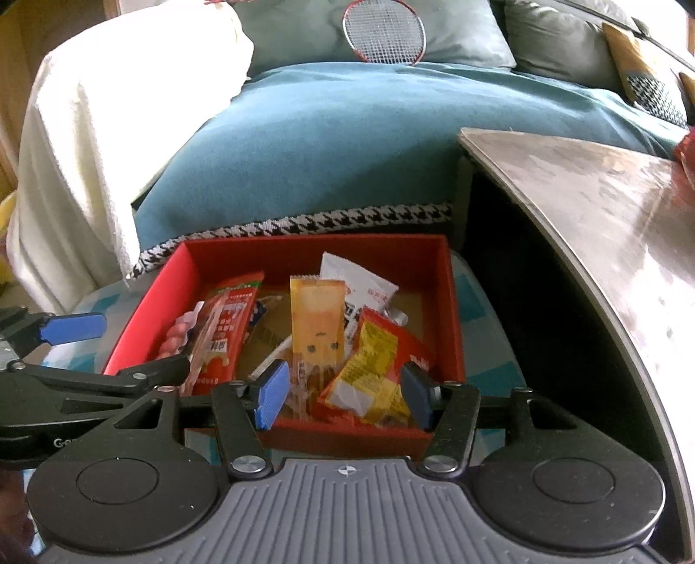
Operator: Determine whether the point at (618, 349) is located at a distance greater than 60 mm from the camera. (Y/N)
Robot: Y
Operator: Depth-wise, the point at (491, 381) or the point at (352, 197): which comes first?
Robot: point at (491, 381)
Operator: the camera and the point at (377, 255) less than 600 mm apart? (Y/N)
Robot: Y
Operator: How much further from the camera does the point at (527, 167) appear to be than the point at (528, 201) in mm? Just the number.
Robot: 35
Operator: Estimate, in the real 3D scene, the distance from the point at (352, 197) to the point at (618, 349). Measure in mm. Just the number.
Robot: 270
